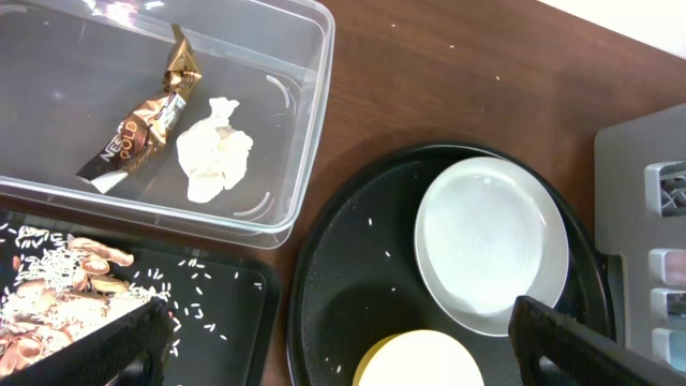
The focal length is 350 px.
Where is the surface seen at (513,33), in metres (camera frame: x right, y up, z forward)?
(0.232, 0.219, 0.471)

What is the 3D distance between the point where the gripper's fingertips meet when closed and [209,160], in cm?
23.2

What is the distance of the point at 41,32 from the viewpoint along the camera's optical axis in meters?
0.31

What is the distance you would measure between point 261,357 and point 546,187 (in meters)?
0.36

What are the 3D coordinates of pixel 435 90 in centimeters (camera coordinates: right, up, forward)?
(11.1, 12.4, 41.8)

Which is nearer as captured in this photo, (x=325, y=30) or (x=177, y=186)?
(x=325, y=30)

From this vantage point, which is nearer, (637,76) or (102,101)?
(102,101)

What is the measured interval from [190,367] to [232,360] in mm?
34

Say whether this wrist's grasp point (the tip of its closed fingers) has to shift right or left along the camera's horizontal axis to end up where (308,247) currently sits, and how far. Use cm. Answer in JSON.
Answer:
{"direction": "left", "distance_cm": 3.2}

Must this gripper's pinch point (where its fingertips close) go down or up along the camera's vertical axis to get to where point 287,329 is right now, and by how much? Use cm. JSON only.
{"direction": "down", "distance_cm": 8.7}

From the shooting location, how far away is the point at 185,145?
0.943 ft

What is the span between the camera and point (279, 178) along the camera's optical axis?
1.124 ft

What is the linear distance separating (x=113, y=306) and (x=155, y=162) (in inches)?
5.01

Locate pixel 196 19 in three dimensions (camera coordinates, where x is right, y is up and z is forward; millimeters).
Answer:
(-138, 163, 323)

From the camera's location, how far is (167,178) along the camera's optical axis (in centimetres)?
31.8

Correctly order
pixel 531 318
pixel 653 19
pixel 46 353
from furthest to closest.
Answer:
pixel 653 19 > pixel 46 353 > pixel 531 318

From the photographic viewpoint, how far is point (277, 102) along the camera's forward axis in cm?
35.7

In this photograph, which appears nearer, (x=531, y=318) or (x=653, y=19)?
(x=531, y=318)

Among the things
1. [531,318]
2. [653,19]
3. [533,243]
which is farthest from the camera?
[653,19]

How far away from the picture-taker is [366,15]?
1.361 ft

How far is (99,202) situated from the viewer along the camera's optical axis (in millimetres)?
277

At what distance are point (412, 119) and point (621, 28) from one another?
39.7 centimetres

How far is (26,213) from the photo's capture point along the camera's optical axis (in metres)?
0.29

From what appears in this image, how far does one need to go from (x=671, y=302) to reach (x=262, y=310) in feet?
1.34

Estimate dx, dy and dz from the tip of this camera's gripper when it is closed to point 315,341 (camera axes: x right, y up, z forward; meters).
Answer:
(-0.025, -0.103, 0.225)

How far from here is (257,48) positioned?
348 mm

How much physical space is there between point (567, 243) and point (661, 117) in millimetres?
182
